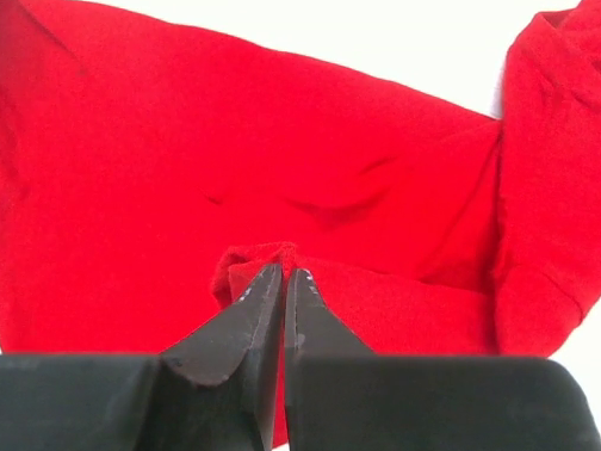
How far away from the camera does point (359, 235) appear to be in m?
0.30

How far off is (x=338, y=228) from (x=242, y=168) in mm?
76

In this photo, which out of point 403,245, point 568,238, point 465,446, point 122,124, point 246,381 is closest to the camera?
point 465,446

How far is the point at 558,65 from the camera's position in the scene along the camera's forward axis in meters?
0.26

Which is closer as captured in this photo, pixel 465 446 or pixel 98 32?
pixel 465 446

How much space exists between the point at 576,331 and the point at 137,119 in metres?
0.33

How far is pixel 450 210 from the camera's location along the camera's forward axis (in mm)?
272

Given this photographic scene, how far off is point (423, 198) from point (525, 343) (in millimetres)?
98

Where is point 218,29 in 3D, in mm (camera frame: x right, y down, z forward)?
(-59, -142, 339)

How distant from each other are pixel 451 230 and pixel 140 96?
0.780 feet

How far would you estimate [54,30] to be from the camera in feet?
1.16

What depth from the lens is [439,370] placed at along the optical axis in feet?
0.11

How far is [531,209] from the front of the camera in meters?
0.25

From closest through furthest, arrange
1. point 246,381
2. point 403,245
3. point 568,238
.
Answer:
point 246,381
point 568,238
point 403,245

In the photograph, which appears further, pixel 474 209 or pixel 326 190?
pixel 326 190

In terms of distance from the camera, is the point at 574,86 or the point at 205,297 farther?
the point at 205,297

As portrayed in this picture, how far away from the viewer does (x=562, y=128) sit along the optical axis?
0.820 feet

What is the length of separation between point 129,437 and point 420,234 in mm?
263

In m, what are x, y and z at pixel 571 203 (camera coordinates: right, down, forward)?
(0.143, -0.012, 0.243)

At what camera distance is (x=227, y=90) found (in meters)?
0.33

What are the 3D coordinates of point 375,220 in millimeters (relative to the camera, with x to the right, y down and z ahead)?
(48, -3, 299)

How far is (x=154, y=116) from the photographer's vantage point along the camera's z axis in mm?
338

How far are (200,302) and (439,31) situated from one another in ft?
0.80
